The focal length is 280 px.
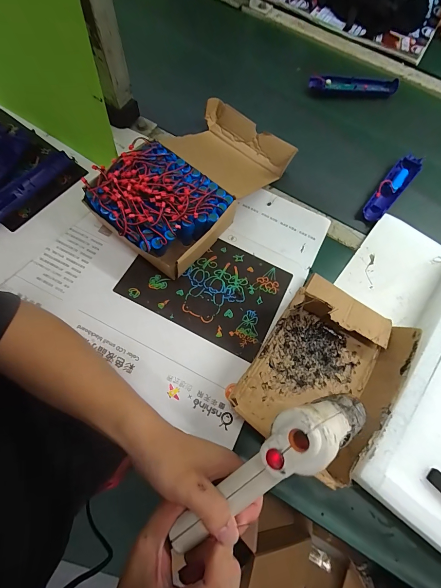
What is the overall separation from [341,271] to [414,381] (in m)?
0.168

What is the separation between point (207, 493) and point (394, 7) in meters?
0.875

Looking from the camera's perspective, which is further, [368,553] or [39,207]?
[39,207]

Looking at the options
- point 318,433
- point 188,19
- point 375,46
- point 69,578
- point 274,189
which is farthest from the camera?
point 69,578

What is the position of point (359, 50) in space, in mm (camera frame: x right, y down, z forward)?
(283, -496, 565)

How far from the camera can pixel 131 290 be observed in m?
0.380

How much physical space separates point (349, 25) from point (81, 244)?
0.681 metres

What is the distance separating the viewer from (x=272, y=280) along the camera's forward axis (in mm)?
404

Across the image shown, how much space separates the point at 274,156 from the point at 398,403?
15.86 inches

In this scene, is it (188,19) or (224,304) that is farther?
(188,19)

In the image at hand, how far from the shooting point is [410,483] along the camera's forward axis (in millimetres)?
299

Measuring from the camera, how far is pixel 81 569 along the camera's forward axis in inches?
32.22

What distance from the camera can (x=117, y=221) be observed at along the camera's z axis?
13.70 inches

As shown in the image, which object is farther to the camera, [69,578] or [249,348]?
[69,578]

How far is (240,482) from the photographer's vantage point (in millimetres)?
209

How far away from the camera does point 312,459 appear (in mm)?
168

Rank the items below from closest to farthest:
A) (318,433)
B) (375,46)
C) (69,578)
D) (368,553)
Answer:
1. (318,433)
2. (368,553)
3. (375,46)
4. (69,578)

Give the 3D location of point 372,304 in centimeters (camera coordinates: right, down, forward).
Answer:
(21.6, 1.5, 39.7)

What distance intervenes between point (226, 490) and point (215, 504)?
0.016m

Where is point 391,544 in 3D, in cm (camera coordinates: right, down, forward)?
(18.8, 27.5, 30.4)

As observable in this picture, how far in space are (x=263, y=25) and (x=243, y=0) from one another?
0.083 m

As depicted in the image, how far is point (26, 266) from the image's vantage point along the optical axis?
14.66 inches

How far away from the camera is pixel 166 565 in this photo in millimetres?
209
